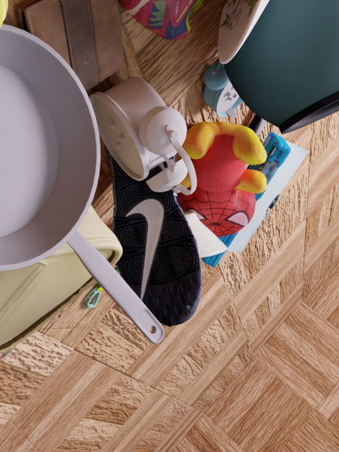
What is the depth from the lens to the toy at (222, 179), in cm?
89.1
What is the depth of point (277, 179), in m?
1.000
